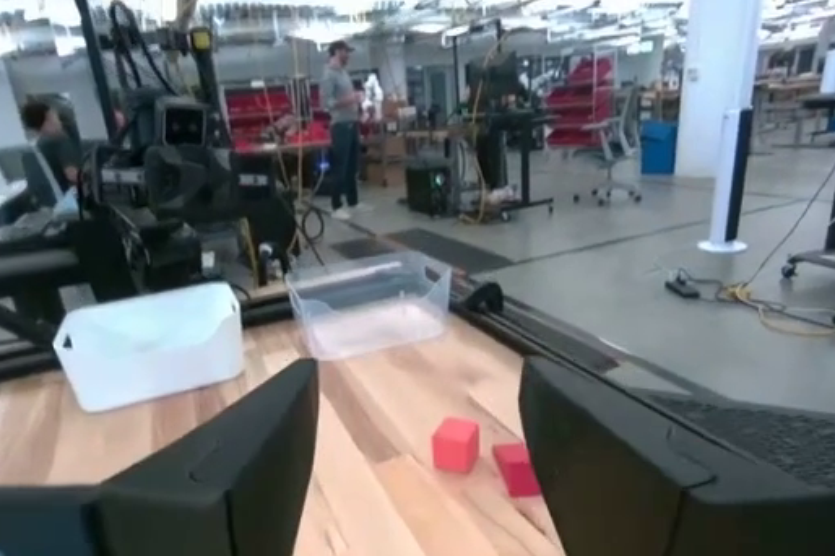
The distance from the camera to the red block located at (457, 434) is 43 centimeters.
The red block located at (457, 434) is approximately 4 centimeters in width.
